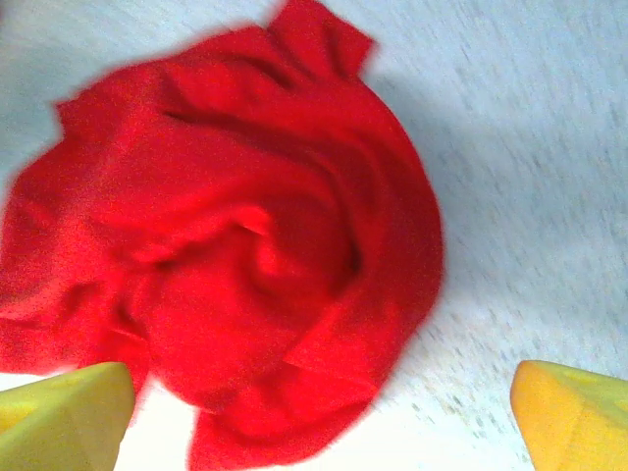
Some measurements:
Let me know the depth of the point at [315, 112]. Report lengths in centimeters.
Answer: I'd estimate 20.3 cm.
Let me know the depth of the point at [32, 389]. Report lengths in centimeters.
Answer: I'd estimate 7.6 cm.
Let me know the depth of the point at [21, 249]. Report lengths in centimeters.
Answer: I'd estimate 26.0 cm.
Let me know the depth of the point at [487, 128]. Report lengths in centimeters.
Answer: I'd estimate 21.6 cm.
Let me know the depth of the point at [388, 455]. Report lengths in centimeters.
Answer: I'd estimate 20.1 cm.
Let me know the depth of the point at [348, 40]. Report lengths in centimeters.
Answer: I'd estimate 24.1 cm.
